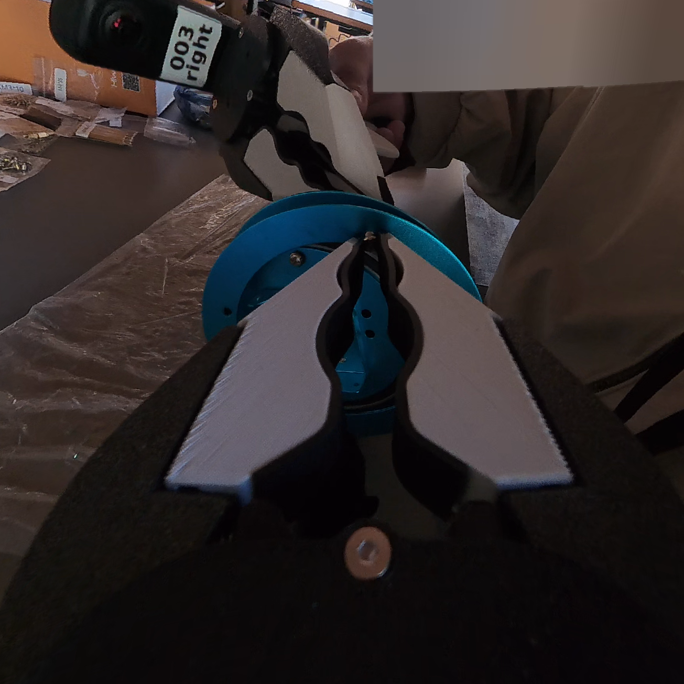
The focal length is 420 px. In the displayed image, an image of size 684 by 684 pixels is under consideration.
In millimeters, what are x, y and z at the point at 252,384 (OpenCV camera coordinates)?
(-16, 7, 83)

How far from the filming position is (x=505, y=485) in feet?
0.214

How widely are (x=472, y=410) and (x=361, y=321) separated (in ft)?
0.307

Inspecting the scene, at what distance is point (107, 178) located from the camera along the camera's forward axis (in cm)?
34.1

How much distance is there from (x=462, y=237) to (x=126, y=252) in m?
0.302

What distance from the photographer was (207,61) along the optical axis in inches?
9.15

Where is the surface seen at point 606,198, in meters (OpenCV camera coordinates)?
(0.162, -0.088, 0.235)

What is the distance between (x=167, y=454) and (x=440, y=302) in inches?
2.49

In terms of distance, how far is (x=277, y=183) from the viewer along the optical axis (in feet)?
0.673

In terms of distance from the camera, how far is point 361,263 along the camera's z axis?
121 millimetres

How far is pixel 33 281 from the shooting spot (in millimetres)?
250

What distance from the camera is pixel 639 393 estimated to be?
0.204m

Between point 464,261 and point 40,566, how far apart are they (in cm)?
37.1

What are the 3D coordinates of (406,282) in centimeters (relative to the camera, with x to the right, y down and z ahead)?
(1.7, -1.6, 10.6)

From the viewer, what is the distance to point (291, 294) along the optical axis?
104 mm

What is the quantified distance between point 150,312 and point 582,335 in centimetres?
25.5

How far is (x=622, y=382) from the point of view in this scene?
0.219 m

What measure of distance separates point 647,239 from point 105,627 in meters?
0.261
